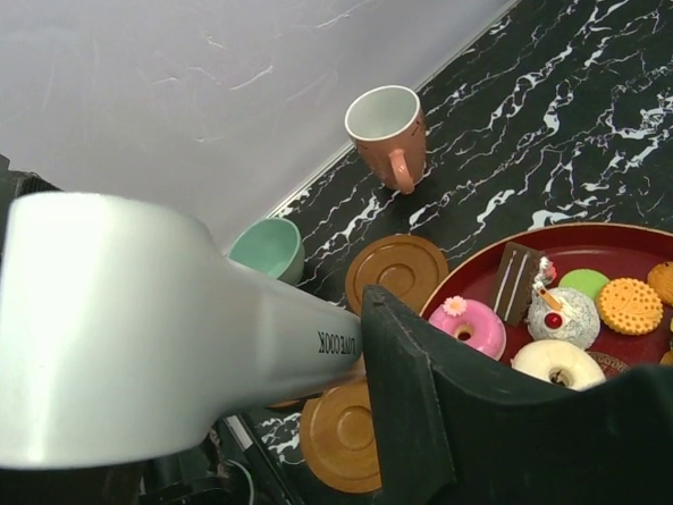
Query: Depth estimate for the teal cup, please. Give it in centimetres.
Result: Approx. 57.2 centimeters
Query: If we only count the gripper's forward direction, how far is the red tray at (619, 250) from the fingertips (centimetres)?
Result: Approx. 19.0 centimeters
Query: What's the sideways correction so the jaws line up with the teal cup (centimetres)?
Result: Left: 1.9 centimeters
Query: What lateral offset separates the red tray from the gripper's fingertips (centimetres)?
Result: Right: 30.7 centimeters
